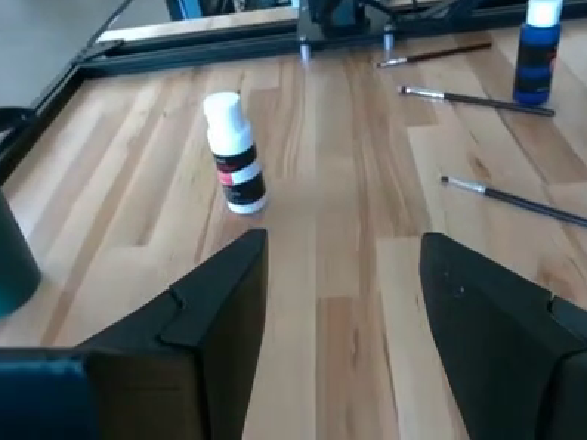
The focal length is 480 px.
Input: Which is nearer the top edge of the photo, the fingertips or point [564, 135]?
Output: Point [564, 135]
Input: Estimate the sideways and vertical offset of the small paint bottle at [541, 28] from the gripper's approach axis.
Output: 20.0 centimeters to the right; 3.6 centimeters up
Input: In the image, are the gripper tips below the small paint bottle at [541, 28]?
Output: Yes
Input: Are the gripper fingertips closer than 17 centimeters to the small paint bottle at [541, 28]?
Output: No
